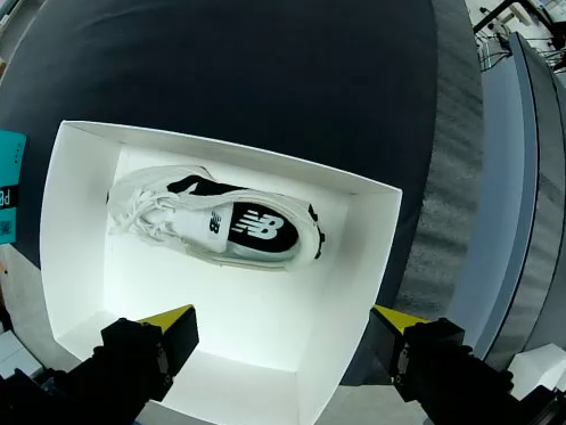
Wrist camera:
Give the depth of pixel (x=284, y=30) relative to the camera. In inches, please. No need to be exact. Approx. 12in.
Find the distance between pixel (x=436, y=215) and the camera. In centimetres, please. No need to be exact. Approx. 33cm.
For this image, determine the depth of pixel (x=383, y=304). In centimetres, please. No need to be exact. Approx. 33cm.
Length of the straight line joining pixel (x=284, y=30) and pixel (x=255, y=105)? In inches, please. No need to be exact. Approx. 6in.
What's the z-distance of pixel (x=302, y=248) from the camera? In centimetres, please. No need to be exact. Approx. 23cm.
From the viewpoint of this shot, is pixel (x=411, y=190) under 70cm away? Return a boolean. True
